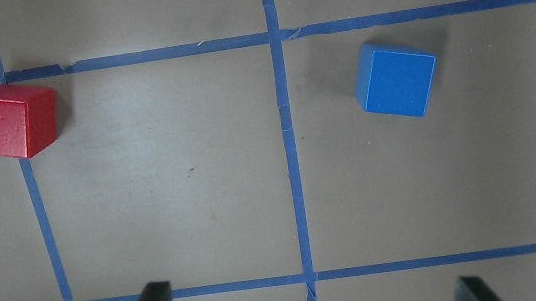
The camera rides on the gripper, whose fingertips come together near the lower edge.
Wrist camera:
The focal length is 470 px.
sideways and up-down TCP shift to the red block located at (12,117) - Left by 22.2 cm and up by 3.8 cm.
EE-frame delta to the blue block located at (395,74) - Right by 7.9 cm, up by 7.2 cm and forward by 20.4 cm.
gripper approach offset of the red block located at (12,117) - 21.3 cm.
